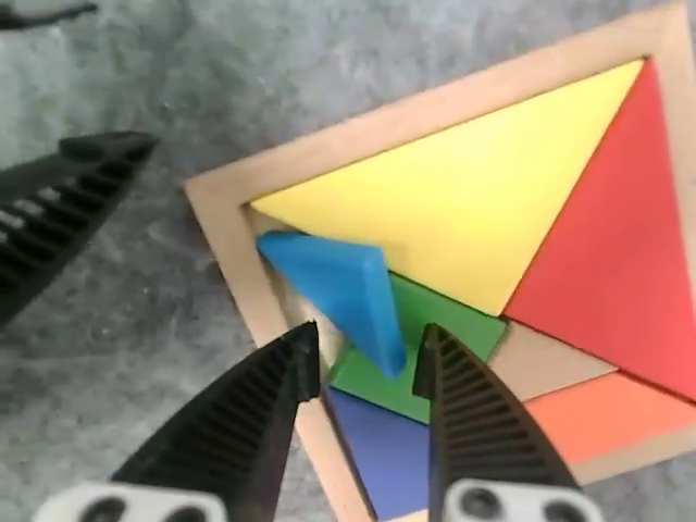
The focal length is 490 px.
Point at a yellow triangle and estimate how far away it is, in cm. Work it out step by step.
Location: (457, 208)
Opposite edges: (445, 130), (507, 301)
Size in pixels = √((507 − 445)² + (301 − 130)²) = 182 px
Real size ≈ 4.6 cm
Distance from the camera = focal length × real size ÷ size in pixels = 490 × 4.6 ÷ 182 = 12.4 cm
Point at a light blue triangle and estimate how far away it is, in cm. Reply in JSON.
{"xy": [338, 287], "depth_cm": 11.8}
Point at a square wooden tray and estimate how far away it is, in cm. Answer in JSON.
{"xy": [219, 208], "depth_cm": 12.2}
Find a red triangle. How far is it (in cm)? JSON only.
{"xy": [609, 250], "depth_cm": 12.6}
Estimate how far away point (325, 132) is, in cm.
11.8
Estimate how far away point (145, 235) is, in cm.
13.0
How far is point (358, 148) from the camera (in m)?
0.119
